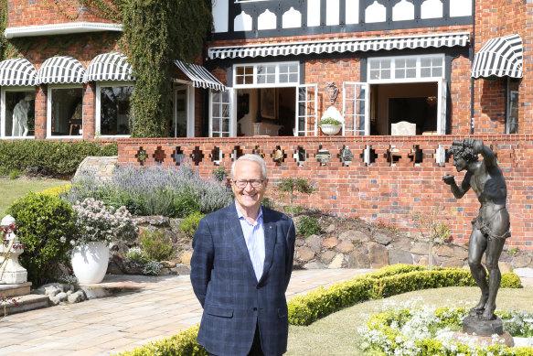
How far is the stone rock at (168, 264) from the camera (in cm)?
1168.0
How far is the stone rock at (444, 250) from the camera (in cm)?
1256.2
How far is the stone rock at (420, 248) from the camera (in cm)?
1261.7
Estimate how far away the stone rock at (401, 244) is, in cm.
1276.6
